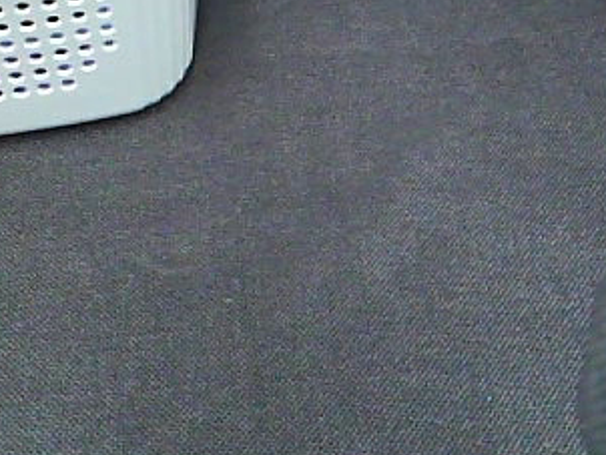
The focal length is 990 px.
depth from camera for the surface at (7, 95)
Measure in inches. Approximately 15.7 inches.
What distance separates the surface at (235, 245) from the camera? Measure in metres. Approximately 0.403 metres.
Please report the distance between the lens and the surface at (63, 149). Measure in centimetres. Approximately 42.6 centimetres.
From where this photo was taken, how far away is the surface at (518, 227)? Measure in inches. Approximately 16.2 inches.
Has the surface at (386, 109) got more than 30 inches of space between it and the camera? No.
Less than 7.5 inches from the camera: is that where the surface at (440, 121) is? No.
